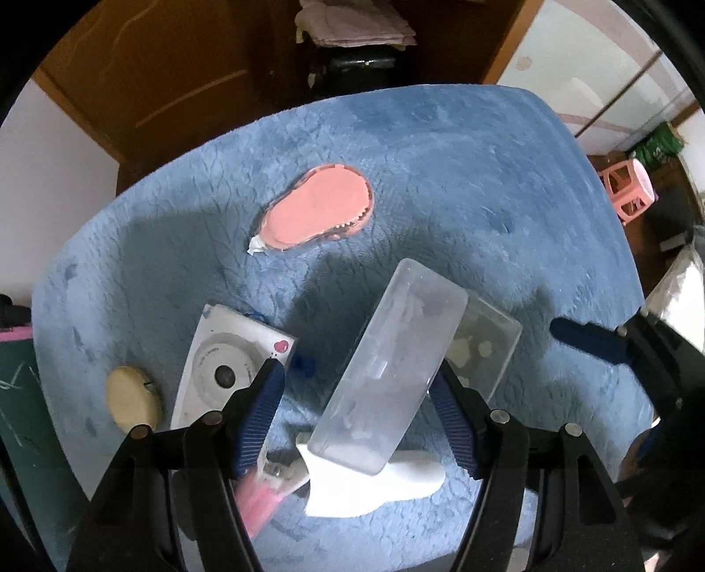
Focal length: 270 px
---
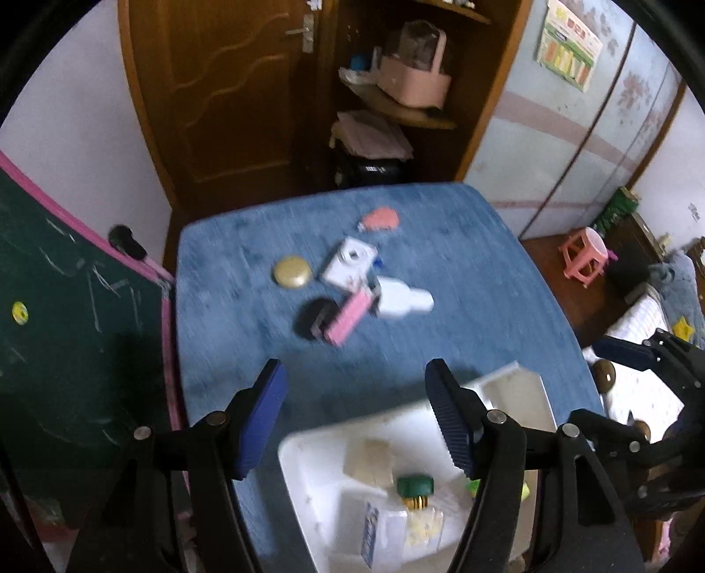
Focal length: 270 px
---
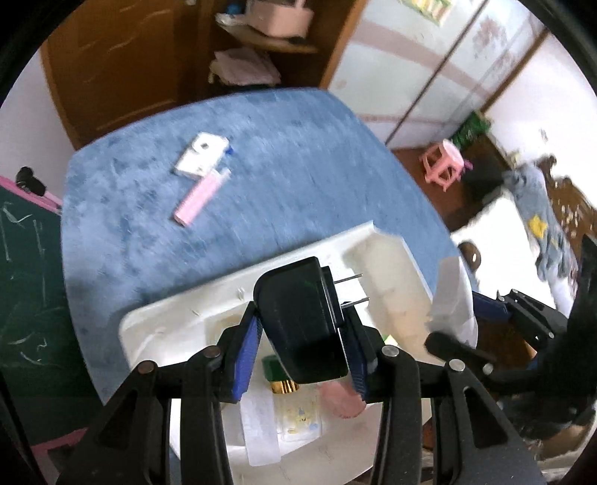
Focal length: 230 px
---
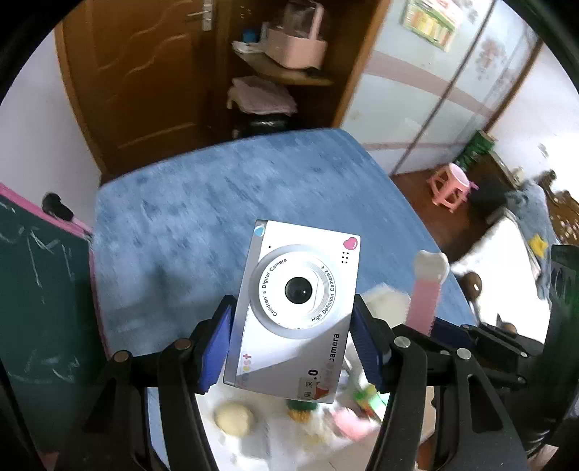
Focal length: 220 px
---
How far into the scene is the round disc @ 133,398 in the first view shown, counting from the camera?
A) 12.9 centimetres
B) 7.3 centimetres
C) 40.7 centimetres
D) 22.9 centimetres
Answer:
A
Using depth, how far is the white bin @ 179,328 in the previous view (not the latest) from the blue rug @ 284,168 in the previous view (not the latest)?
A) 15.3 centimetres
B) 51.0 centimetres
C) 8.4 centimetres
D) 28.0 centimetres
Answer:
D
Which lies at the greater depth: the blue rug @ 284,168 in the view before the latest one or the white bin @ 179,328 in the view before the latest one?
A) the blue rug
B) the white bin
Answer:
A
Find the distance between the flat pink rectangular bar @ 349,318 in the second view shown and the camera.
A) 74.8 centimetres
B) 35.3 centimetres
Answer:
B
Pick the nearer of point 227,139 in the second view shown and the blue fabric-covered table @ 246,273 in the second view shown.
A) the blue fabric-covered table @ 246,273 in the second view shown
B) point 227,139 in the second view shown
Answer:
A
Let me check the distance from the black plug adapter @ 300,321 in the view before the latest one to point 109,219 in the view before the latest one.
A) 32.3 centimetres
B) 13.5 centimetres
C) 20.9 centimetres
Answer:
A
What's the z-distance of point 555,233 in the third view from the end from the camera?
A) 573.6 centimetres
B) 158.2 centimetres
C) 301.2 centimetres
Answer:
B
